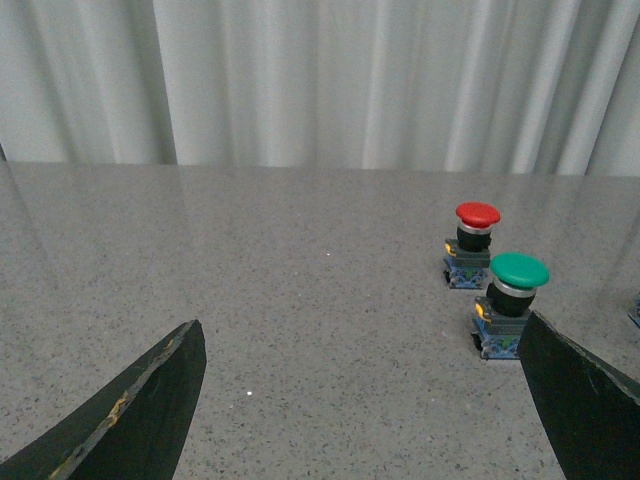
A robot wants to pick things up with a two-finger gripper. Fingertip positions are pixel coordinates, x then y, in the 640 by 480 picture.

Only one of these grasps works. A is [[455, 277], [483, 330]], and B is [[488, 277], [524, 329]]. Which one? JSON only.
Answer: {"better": "B", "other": "slips"}

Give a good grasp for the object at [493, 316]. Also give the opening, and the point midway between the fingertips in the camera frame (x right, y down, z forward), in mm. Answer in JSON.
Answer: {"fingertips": [[468, 289], [554, 315]], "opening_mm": 60, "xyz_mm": [139, 41, 290]}

